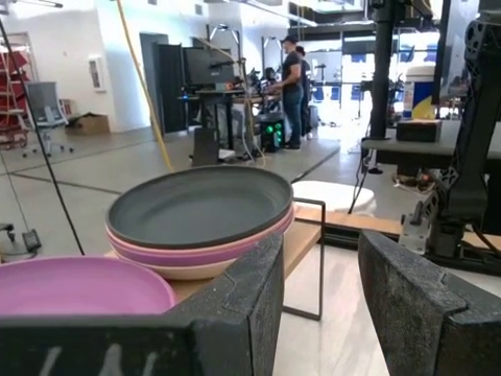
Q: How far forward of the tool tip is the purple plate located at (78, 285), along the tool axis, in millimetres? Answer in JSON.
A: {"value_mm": 136}
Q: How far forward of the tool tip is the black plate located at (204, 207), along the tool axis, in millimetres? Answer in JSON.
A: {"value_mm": 267}
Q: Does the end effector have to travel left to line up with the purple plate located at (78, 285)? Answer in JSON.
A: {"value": true}
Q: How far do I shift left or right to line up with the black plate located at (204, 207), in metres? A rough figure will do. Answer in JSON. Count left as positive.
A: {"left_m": 0.11}
